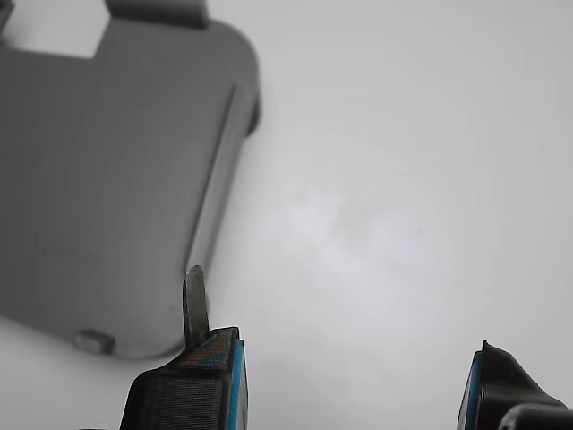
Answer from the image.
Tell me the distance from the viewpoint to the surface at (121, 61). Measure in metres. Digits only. 0.288
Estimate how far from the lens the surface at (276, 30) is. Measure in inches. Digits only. 13.7
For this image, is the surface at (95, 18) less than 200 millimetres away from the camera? No.
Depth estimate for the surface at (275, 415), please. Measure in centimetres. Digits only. 30.6
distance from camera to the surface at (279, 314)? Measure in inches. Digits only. 12.5
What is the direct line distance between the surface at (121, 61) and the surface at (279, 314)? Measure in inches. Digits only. 6.0
